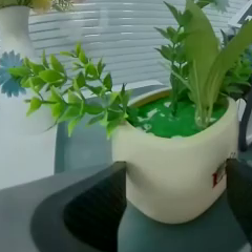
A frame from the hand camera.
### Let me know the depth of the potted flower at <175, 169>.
7.9 centimetres

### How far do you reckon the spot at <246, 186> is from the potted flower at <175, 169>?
3.6 centimetres

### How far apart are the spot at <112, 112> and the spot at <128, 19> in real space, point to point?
41.3 centimetres

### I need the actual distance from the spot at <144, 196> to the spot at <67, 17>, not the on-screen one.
44.5 centimetres

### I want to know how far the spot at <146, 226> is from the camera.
12.1 centimetres

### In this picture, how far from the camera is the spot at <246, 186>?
6.1 centimetres

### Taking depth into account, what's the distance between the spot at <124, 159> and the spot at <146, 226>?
6.5 centimetres

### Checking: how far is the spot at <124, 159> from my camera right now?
9.9 centimetres

